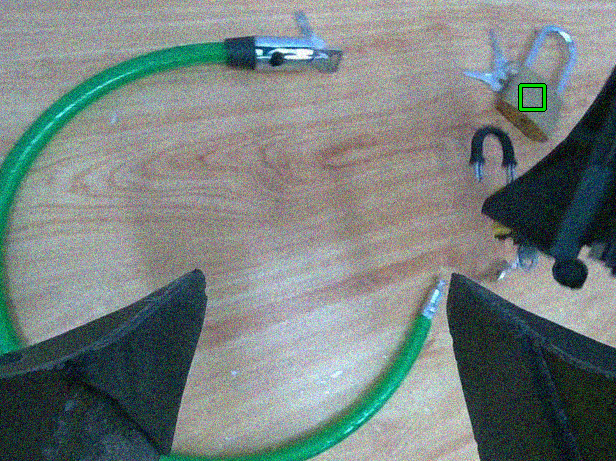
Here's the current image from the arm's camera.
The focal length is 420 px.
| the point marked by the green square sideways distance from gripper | right 17.6 cm |
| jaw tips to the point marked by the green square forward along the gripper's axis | 23.8 cm |
